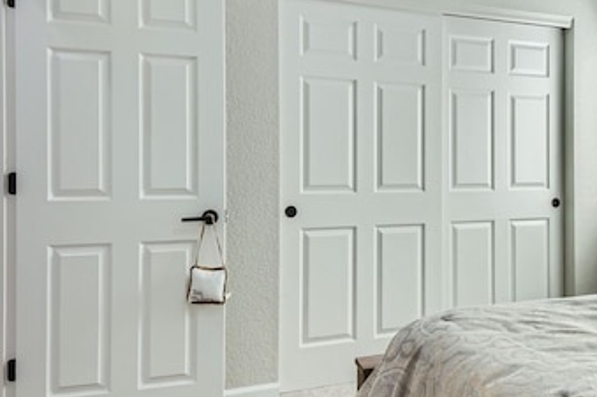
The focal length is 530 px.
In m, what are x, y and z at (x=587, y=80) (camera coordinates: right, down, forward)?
(1.89, -0.77, 3.14)

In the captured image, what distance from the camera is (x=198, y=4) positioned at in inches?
95.6

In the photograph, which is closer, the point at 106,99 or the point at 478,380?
the point at 478,380

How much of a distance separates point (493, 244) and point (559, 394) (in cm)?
234

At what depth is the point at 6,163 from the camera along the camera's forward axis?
7.80ft

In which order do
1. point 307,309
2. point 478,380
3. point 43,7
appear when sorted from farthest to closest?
point 307,309
point 43,7
point 478,380

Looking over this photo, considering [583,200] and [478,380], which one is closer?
[478,380]

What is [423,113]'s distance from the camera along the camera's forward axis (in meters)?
2.96

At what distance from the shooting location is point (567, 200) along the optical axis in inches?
126

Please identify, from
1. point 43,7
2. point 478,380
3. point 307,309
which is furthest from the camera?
point 307,309

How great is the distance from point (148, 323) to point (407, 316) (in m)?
1.38

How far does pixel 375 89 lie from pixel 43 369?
2.00 meters

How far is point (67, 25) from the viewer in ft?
7.77

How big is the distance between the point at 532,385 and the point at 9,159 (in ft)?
7.19

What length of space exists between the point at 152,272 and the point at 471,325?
1533mm

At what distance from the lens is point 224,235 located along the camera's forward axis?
251 centimetres

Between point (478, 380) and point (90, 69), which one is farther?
point (90, 69)

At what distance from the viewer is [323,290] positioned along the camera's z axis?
290 cm

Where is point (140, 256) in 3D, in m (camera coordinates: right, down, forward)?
(-0.65, 0.24, 2.44)

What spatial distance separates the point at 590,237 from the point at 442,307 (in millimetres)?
1134

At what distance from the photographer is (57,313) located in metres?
2.41

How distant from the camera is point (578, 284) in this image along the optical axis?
10.5ft

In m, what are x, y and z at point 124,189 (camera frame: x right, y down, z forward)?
(-0.72, -0.04, 2.42)
